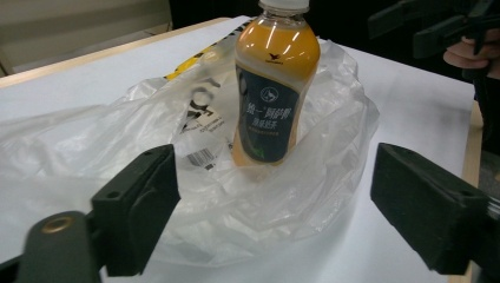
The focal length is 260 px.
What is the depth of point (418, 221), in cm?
7.5
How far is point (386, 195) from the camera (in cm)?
8.8
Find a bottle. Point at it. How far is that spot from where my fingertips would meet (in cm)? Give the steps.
Where the fingertips would meet: at (271, 158), depth: about 11.4 cm
Bottle: at (276, 54), depth: about 16.5 cm
Forward = object depth - fingertip depth = 16.5 - 11.4 = 5.1 cm
Right of the fingertips: about 0.7 cm
Down from the fingertips: about -6.4 cm
Straight-line distance = sqrt(forward^2 + right^2 + down^2) = sqrt(5.1^2 + 0.7^2 + (-6.4)^2) = 8.2 cm
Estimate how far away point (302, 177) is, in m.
0.24
